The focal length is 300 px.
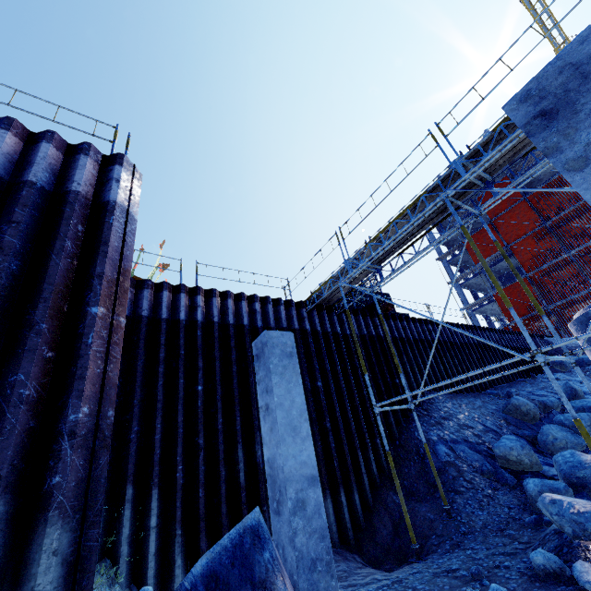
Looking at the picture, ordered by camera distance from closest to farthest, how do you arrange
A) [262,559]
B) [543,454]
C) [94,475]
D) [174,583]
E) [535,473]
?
[262,559] < [94,475] < [174,583] < [535,473] < [543,454]

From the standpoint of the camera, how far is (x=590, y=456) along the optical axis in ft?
22.6

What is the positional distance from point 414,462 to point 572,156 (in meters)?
10.3

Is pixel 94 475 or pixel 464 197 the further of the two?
pixel 464 197

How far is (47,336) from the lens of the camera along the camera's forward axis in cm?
349

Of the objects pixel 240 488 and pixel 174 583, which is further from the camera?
pixel 240 488

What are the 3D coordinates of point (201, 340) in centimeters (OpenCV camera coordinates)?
(-275, 131, 867)

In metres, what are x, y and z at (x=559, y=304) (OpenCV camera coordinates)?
(26.39, 0.88, 29.58)

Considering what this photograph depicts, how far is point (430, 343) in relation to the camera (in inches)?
583

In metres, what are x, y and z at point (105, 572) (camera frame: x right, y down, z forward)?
(-3.44, 5.03, 5.35)

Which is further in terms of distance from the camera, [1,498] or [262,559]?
[1,498]

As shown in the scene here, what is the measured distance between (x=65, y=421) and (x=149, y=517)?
4467mm

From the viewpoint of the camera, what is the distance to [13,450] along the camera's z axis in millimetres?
2869

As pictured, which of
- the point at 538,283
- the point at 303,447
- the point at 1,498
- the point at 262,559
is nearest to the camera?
the point at 262,559

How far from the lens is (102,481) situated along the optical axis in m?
3.29

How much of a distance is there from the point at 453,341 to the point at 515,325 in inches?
887

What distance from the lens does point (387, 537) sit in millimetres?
7930

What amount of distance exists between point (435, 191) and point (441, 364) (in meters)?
9.91

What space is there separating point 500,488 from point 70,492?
9.88 meters

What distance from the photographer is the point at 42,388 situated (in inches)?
129

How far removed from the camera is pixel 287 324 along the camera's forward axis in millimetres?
10820

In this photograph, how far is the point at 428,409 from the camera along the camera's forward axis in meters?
11.9

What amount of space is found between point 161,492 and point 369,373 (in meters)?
7.82
